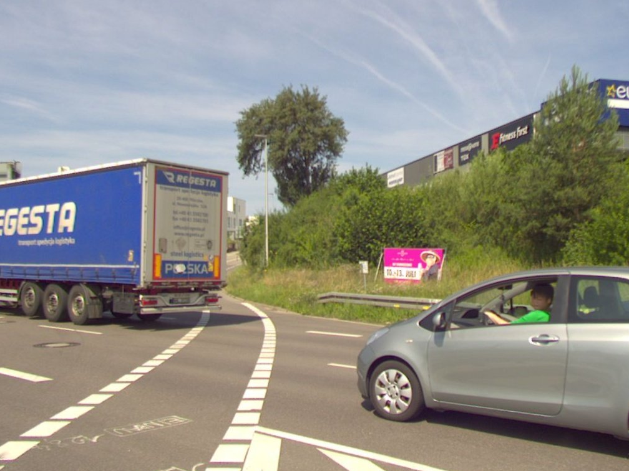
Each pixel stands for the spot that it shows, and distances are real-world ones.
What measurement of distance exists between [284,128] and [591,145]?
1259 inches

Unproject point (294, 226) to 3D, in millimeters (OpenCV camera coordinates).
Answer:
(-1224, -530, 37965)

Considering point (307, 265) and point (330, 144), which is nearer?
point (307, 265)

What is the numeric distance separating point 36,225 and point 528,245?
22.0 metres

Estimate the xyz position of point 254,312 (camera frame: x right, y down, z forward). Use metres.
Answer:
(-2.12, 2.65, 22.04)

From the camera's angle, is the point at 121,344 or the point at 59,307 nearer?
the point at 121,344

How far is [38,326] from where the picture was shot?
16.3m

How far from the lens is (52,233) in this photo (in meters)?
17.0

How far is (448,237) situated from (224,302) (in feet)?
53.4

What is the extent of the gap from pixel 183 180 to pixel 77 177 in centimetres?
357

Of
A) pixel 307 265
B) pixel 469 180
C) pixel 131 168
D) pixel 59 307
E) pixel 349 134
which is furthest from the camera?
pixel 349 134

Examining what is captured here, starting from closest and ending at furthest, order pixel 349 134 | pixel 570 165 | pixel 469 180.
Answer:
1. pixel 570 165
2. pixel 469 180
3. pixel 349 134

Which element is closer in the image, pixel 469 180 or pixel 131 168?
pixel 131 168

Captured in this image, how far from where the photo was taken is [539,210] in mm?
25888

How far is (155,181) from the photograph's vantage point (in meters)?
13.7

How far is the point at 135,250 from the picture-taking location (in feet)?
47.3

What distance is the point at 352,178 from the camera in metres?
39.6

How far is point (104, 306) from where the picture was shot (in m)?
15.3

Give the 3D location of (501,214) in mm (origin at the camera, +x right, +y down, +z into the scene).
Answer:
(10107, -1119, 33595)

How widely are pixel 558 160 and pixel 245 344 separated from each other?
1922 centimetres

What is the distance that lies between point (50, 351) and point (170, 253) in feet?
10.7

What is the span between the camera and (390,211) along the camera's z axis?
30.2m

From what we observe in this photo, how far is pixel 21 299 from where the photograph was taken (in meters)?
18.1
